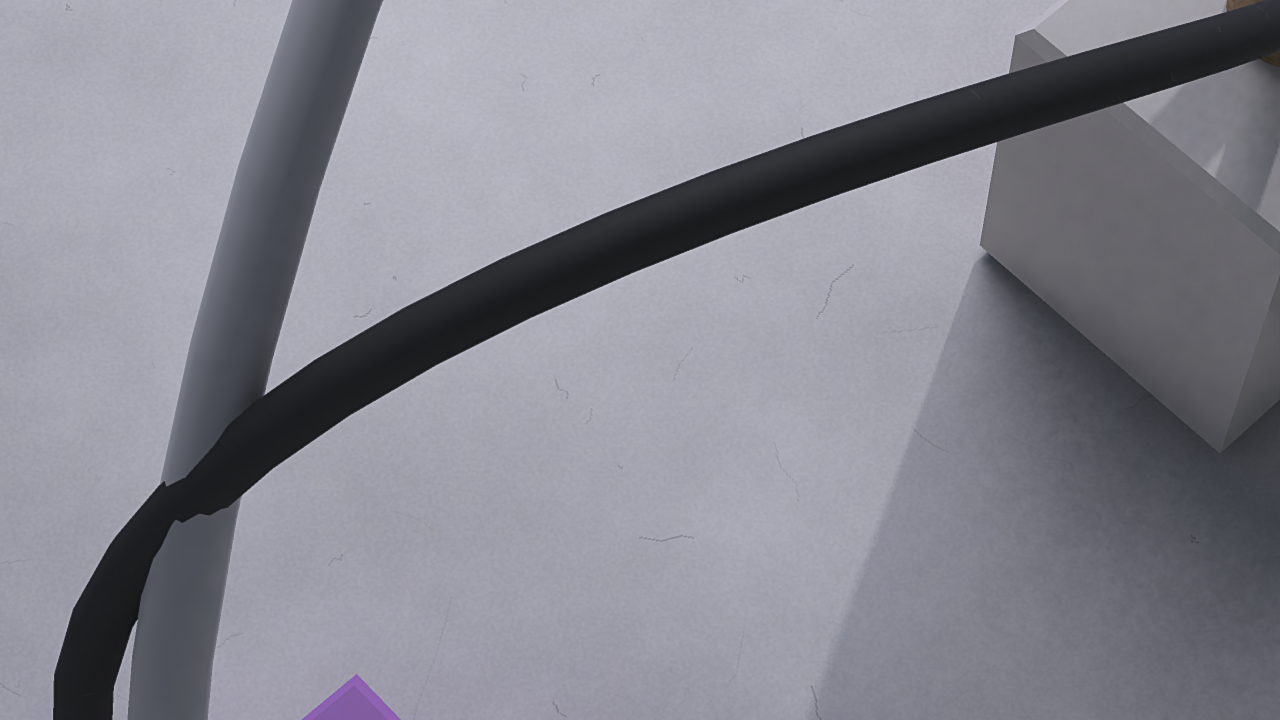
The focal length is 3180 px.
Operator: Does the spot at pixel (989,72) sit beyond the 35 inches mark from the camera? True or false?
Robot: false
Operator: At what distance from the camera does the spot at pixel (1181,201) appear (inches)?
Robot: 20.2 inches
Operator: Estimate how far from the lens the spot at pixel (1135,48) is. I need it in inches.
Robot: 16.7 inches
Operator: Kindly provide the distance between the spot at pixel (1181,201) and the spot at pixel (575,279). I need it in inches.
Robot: 6.5 inches
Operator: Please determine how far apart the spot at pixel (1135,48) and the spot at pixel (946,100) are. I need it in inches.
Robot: 1.5 inches
